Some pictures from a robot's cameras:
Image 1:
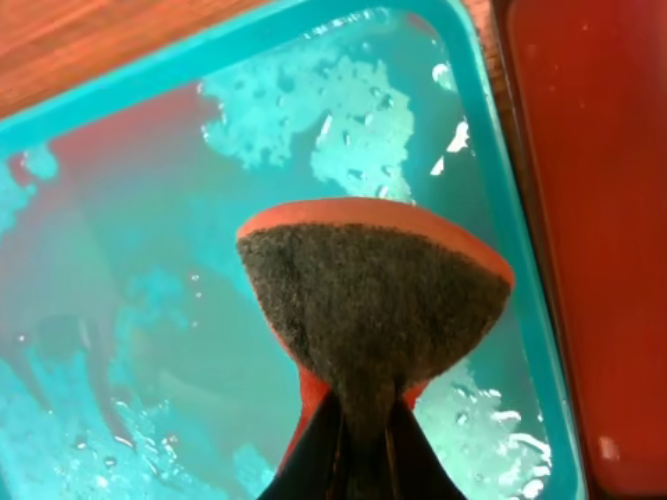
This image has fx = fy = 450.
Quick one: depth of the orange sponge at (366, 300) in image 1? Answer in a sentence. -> Looking through the camera, the orange sponge at (366, 300) in image 1 is about 8.5 cm away.
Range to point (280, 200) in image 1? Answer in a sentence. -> Point (280, 200) in image 1 appears at a camera distance of 24.5 cm.
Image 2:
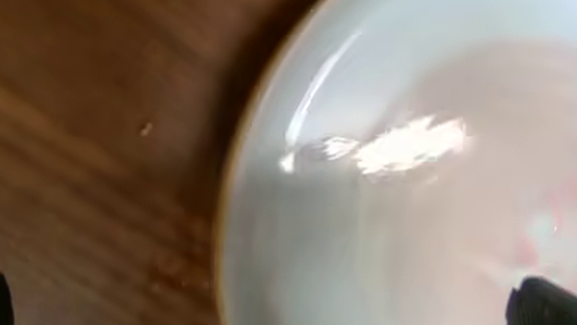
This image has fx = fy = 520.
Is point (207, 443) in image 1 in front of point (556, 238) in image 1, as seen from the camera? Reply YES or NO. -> NO
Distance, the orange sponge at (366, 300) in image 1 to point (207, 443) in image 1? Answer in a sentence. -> The orange sponge at (366, 300) in image 1 and point (207, 443) in image 1 are 24.9 cm apart.
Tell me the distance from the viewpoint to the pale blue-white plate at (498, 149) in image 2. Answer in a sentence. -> In camera coordinates, the pale blue-white plate at (498, 149) in image 2 has a depth of 17.1 cm.
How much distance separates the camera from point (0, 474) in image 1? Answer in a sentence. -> The camera is separated from point (0, 474) in image 1 by 35.3 cm.
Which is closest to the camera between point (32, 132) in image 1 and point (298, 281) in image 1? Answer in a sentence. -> Depth-wise, of point (32, 132) in image 1 and point (298, 281) in image 1, the nearer is point (298, 281) in image 1.
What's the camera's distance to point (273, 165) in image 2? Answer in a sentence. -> The photo places point (273, 165) in image 2 at a depth of 14.8 cm.
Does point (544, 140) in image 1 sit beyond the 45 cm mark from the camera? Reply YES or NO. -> NO
